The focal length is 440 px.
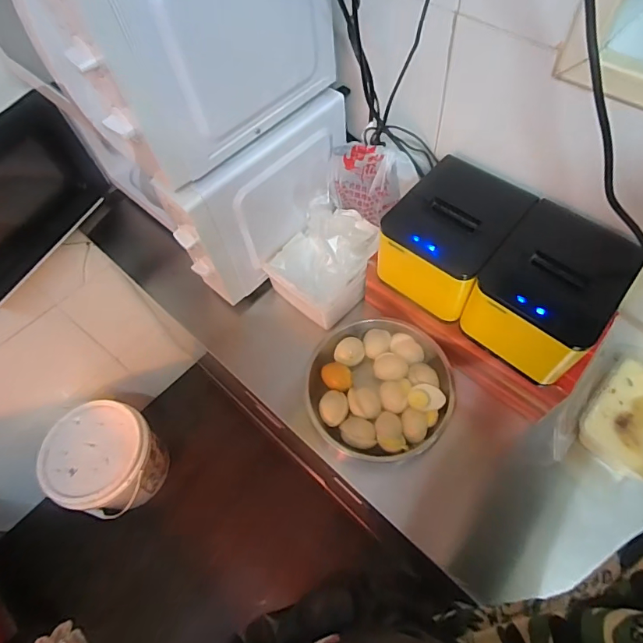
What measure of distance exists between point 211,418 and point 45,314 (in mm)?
677

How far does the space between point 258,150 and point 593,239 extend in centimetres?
44.9

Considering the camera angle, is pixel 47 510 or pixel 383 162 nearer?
pixel 383 162

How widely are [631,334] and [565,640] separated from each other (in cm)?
51.1

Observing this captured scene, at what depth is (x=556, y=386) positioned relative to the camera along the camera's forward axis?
1.764 feet

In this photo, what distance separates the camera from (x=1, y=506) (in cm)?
138.7

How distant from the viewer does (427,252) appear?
0.507 metres

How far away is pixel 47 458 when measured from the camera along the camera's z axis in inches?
49.89

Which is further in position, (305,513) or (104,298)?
(305,513)

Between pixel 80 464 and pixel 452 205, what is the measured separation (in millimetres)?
1195

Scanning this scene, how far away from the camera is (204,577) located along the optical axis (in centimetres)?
141.1

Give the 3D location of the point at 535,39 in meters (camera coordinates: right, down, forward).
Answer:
(0.220, -0.291, 0.416)

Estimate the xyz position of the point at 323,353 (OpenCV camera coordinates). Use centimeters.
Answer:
(0.4, 4.7, 68.6)

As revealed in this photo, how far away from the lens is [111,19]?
36.3 cm

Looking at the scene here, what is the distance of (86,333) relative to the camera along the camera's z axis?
121.9cm

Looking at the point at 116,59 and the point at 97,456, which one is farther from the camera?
the point at 97,456

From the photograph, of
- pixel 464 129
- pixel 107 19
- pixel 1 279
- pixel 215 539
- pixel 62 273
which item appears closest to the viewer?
pixel 107 19

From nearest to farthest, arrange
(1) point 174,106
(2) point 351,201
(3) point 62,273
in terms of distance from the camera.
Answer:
1. (1) point 174,106
2. (2) point 351,201
3. (3) point 62,273

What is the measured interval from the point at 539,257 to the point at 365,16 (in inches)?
14.78

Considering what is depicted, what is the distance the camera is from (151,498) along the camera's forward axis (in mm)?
1471

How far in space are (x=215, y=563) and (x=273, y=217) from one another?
1.200 m

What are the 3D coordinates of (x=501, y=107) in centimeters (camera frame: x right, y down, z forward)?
(22.1, -26.2, 50.5)

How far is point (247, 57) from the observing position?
1.599 feet
